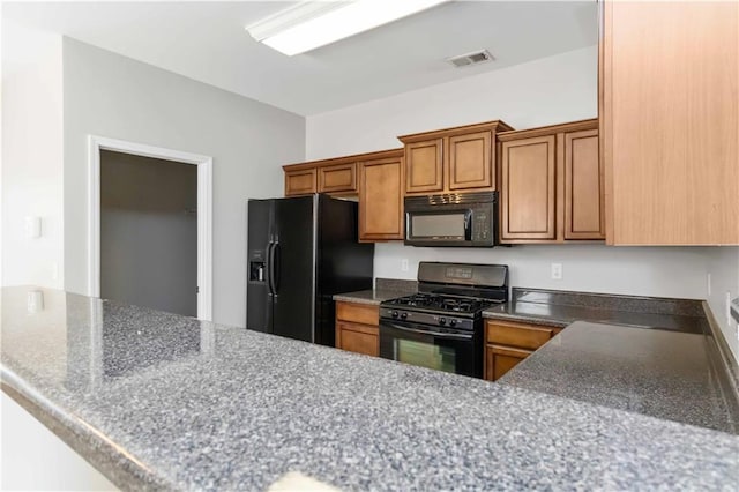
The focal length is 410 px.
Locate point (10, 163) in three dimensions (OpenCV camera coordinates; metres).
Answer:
(-2.93, -0.67, 3.33)

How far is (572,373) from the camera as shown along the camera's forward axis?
135cm

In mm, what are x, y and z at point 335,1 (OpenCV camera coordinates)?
(-184, -1321, 2205)

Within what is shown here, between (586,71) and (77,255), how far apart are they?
11.9 ft

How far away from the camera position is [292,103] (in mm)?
3904

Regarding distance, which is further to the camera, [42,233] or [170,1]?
[42,233]

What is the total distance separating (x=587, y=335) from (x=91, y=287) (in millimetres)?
2994

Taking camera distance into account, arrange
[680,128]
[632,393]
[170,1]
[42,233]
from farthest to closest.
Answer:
[42,233], [170,1], [632,393], [680,128]

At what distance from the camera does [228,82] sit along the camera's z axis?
3.38 metres

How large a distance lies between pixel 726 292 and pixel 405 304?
1780mm

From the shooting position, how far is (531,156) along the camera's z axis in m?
2.74

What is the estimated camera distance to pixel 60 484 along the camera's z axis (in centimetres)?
85

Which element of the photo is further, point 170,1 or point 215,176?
point 215,176

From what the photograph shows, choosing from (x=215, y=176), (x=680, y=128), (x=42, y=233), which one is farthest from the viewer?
(x=215, y=176)

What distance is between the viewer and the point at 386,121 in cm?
376

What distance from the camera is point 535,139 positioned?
272 centimetres

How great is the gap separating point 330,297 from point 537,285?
5.25ft

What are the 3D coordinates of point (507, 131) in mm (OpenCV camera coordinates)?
(989, -824, 2922)

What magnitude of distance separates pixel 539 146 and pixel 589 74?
2.10 feet

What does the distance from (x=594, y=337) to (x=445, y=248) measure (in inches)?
64.6

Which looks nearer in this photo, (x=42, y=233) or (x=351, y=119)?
(x=42, y=233)

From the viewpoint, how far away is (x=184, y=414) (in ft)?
1.70

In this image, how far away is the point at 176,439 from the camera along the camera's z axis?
0.45m
